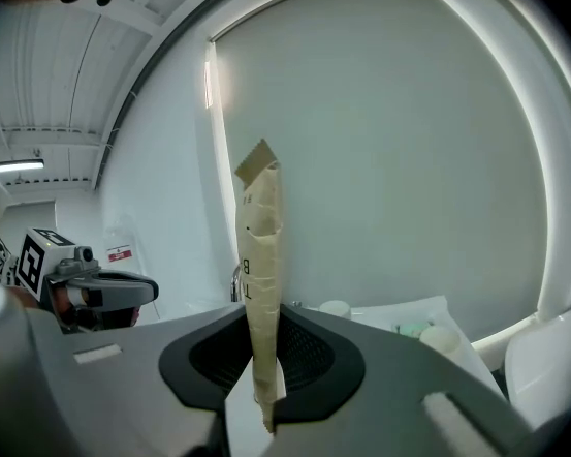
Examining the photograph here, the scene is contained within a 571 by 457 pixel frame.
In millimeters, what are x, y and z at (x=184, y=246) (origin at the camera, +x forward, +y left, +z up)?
(645, 477, -85)

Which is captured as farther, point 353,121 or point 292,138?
point 292,138

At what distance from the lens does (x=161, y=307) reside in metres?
0.892

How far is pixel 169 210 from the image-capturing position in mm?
667

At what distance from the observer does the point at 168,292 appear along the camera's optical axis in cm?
78.5

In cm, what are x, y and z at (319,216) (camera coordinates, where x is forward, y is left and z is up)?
(57.1, -12.6, 4.4)

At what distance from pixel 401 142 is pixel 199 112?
0.845 meters

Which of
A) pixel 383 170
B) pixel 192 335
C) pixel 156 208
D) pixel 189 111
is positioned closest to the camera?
pixel 192 335

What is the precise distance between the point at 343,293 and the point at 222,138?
35.10 inches

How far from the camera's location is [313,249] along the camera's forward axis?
0.590 m

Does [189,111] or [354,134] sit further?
[189,111]

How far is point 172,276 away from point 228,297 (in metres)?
0.438

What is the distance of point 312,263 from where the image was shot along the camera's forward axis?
0.595 metres

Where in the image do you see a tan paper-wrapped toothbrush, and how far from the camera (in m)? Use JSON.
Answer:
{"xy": [258, 248], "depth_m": 0.073}

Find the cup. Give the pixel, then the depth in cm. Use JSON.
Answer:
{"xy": [331, 307], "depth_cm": 36.9}

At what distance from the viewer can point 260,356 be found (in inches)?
3.34

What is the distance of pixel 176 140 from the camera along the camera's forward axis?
1.978 feet

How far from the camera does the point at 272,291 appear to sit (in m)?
0.076

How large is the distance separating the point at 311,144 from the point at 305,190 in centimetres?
18.0
